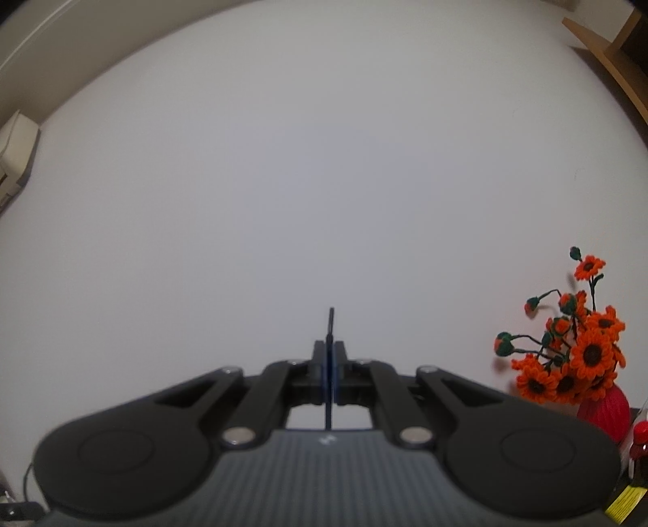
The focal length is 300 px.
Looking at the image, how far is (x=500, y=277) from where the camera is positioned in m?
0.492

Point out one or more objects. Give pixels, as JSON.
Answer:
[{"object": "red ribbed vase", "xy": [606, 410]}]

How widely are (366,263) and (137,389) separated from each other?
0.512 m

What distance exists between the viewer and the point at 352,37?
0.636 m

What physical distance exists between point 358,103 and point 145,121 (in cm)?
55.1

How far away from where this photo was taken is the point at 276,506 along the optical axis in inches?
1.50

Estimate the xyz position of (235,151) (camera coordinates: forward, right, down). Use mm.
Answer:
(570, -189, -260)

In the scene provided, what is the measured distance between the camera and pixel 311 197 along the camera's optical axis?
0.540 metres

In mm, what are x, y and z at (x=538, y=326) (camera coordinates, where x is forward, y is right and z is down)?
(464, 408, 98)

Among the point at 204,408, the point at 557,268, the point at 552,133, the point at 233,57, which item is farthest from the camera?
the point at 233,57

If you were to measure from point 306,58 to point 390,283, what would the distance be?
0.600 metres

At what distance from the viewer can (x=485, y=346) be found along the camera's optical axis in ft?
1.543

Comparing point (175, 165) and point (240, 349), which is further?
point (175, 165)

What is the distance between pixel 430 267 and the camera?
1.654ft

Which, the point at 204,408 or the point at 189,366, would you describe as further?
the point at 189,366

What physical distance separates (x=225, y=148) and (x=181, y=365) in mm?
448

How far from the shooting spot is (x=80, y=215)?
0.567m

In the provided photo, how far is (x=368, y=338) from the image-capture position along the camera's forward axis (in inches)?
19.21
